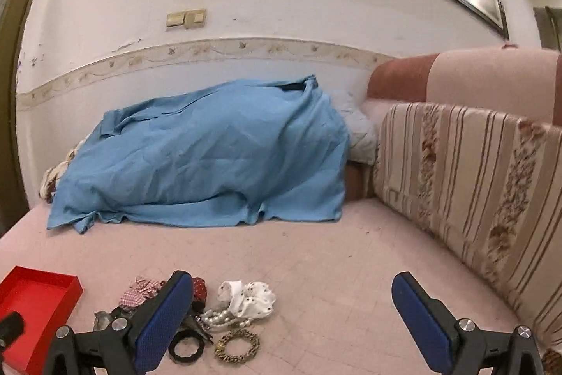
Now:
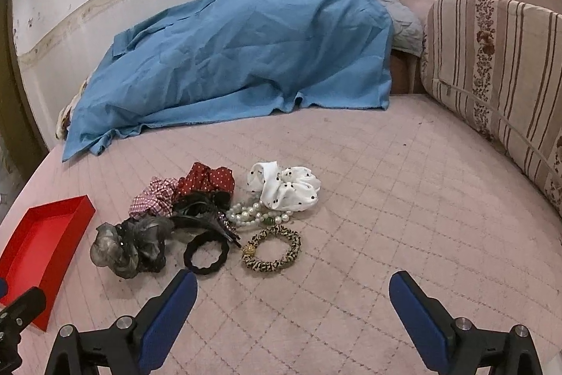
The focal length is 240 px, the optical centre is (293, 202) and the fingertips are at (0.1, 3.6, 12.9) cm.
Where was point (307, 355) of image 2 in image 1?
out of view
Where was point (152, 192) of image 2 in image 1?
[139, 291]
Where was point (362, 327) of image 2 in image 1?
out of view
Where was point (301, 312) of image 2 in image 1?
out of view
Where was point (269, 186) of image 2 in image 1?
[235, 300]
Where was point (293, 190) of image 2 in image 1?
[254, 304]
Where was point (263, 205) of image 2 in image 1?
[230, 313]
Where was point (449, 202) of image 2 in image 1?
[385, 304]
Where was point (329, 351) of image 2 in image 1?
out of view
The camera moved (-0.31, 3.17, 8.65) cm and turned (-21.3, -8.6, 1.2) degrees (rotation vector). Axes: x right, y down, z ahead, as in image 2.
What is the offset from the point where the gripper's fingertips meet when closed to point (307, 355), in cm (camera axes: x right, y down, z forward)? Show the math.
In image 1: out of view, so can't triangulate
Estimated depth ~ 16.2 cm
Right of the camera ~ 1.1 cm
Down from the camera ~ 12.1 cm
Offset = (right, down, depth) - fingertips = (1.1, 12.1, 16.2) - (0.1, 3.6, 12.9) = (1.0, 8.5, 3.3) cm
Is that point where the fingertips would close? no
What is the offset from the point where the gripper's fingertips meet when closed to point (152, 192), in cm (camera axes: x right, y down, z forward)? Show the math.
In image 1: (139, 291)
Lens distortion: too large to triangulate
Estimated depth ~ 27.6 cm
Right of the camera ~ -18.5 cm
Down from the camera ~ -1.3 cm
Offset = (right, down, depth) - fingertips = (-18.5, -1.3, 27.6) - (0.1, 3.6, 12.9) = (-18.6, -4.9, 14.7) cm
Is that point where the fingertips would close? no
